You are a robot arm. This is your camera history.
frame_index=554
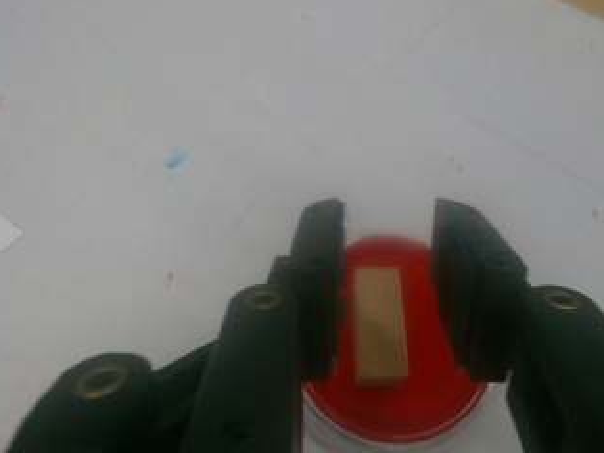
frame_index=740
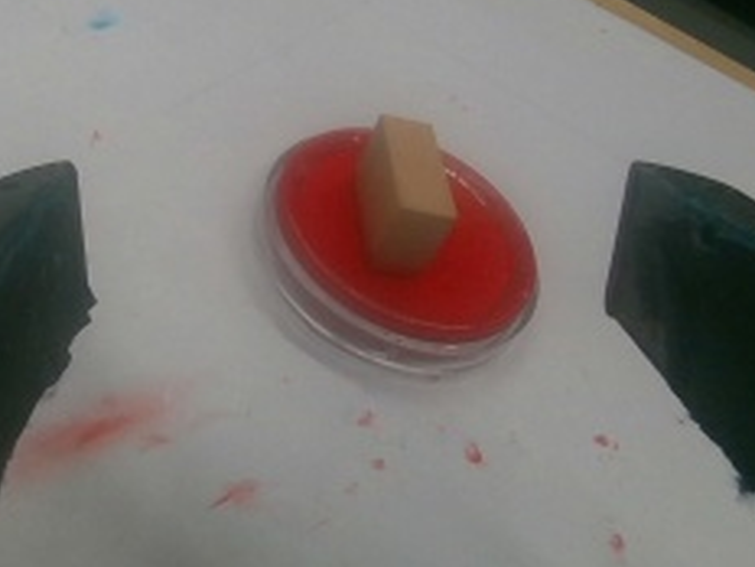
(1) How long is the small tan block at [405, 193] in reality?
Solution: 4 centimeters
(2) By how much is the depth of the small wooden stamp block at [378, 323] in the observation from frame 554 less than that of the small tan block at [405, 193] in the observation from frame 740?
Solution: 4 centimeters
